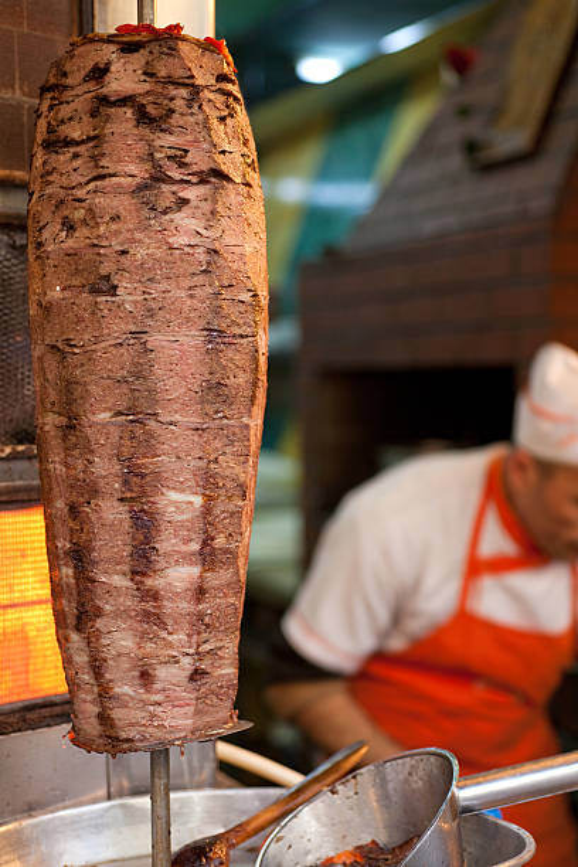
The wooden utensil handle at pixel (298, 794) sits 139 centimetres from the camera.
